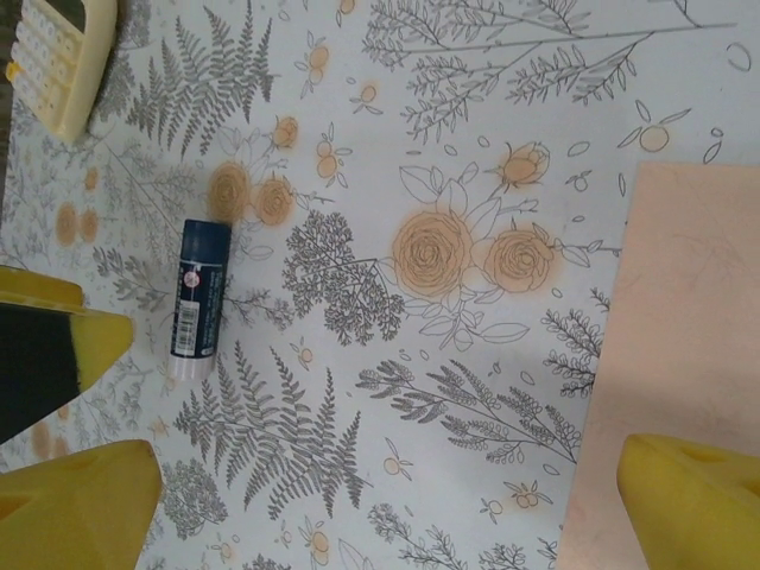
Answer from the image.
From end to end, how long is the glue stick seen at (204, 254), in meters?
About 0.097 m.
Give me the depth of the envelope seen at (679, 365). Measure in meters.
It's roughly 0.161 m from the lens.
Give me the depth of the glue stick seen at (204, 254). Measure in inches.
Close to 10.7 in.
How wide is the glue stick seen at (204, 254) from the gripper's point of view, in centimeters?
About 2.6 cm across.
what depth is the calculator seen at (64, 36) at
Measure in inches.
Roughly 14.2 in from the viewpoint.
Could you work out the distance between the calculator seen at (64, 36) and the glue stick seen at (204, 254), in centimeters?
Best guess: 24.5 cm.
